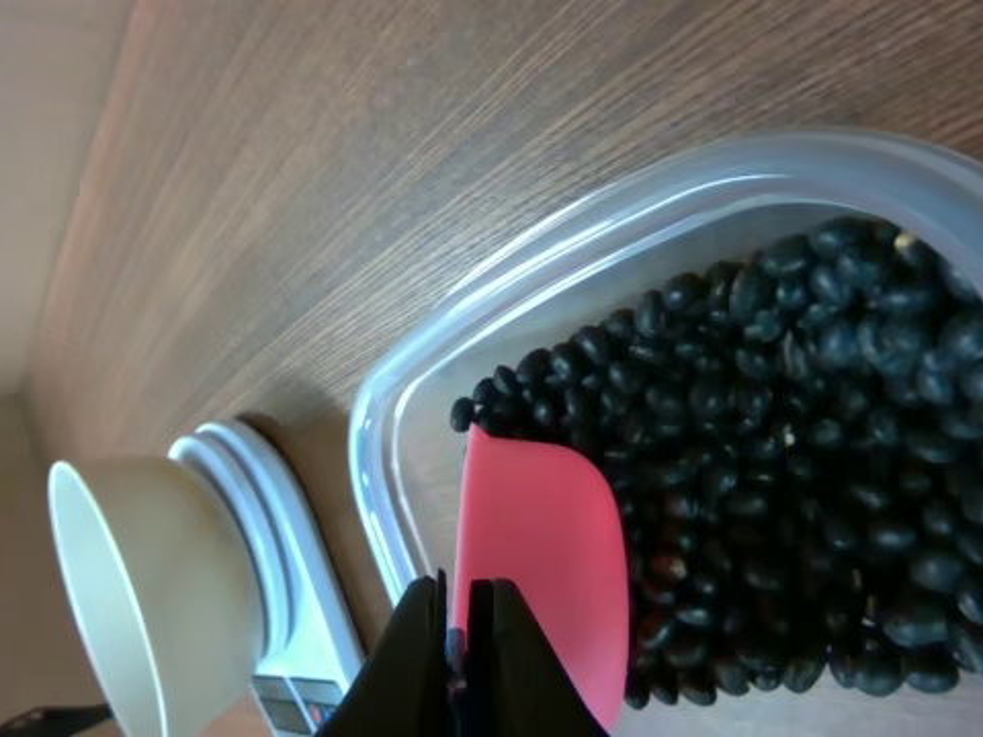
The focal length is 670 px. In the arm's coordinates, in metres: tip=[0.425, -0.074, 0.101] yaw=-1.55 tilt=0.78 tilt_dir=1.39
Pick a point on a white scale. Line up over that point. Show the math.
White scale: pixel (306, 668)
Spot straight below the gripper: (734, 437)
Offset right in the image ≈ -0.222 m
Offset up in the image ≈ -0.208 m
Image right, in the arm's axes = (cos(yaw), sin(yaw)) = (cos(-1.55), sin(-1.55)) = (0.021, -1.000)
Image up, in the arm's axes = (-sin(yaw), cos(yaw)) = (1.000, 0.021)
Move = offset right × image right + offset up × image up = -0.222 × (0.021, -1.000) + (-0.208) × (1.000, 0.021) = (-0.213, 0.218) m
Goal = tip + move = (0.425, -0.074) + (-0.213, 0.218) = (0.212, 0.144) m
Distance to move = √((-0.213)² + 0.218²) = 0.305 m
Lined up to begin with (within 0.02 m)? 0.305 ≥ 0.02, so no
